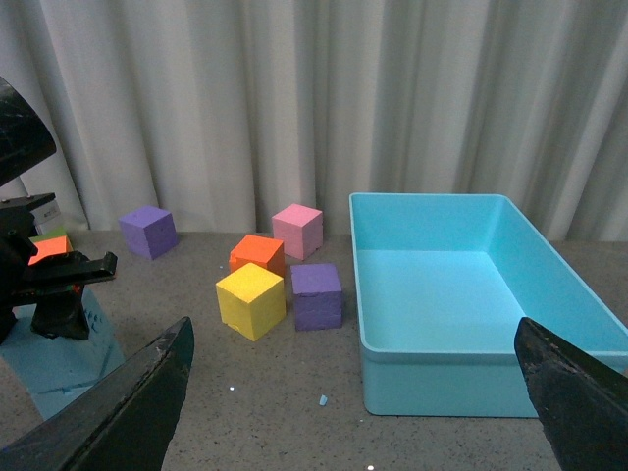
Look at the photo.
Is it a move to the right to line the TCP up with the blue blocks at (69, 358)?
no
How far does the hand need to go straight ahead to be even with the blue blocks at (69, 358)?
around 15.5 cm
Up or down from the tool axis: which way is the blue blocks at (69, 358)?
down
